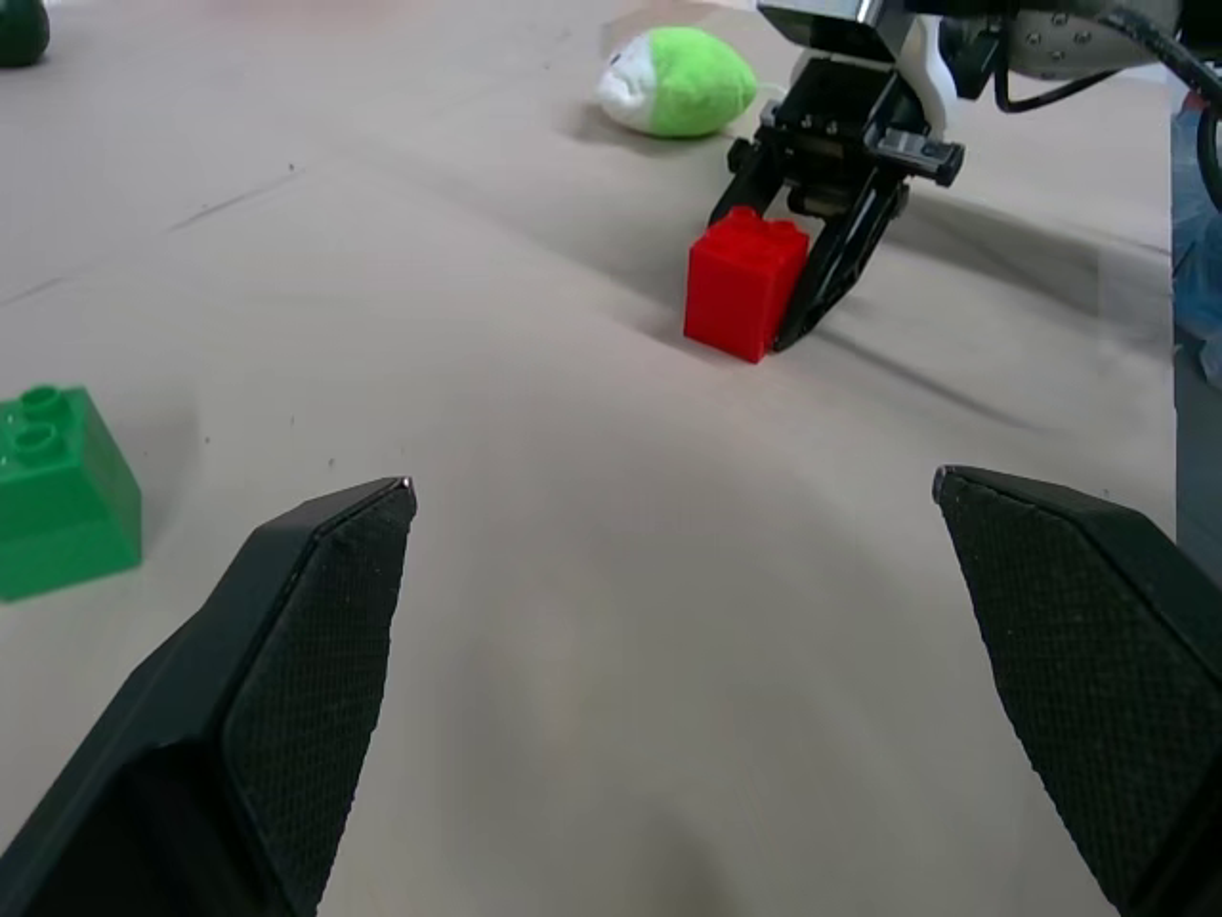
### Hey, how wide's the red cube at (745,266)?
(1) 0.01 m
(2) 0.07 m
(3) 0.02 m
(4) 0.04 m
4

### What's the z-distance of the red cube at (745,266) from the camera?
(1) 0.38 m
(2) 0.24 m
2

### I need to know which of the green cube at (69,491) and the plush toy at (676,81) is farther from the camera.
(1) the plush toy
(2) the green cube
1

